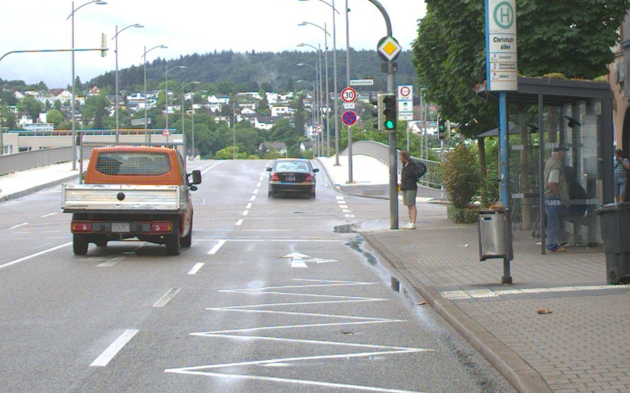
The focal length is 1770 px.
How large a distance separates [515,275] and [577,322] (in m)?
7.66

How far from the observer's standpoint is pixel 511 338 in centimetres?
1489

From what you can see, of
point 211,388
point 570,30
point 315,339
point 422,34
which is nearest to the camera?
point 211,388

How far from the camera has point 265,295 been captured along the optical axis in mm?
21350

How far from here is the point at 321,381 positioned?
12.6 meters

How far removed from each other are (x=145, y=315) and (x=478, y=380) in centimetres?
600

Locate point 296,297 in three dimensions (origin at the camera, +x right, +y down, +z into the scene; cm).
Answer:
(-22, 117, 2073)

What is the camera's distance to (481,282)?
22820 millimetres

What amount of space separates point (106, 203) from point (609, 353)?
17.3 meters

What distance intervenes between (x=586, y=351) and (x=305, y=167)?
4904cm

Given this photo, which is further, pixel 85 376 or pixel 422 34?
pixel 422 34

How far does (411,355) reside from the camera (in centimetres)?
1466

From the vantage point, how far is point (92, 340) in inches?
611

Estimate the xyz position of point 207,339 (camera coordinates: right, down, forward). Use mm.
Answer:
(-952, 1257, 15646)

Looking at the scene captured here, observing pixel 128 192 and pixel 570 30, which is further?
pixel 570 30

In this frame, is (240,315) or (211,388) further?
(240,315)

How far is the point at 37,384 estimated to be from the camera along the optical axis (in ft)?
40.2

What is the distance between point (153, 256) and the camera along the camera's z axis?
30054 millimetres

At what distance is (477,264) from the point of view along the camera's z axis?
1034 inches

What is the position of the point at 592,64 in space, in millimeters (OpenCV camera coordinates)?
(5145, -2428, 32847)

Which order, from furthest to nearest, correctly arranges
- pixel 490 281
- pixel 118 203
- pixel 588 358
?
pixel 118 203
pixel 490 281
pixel 588 358

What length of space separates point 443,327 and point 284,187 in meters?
45.3

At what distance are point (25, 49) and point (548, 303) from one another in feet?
168
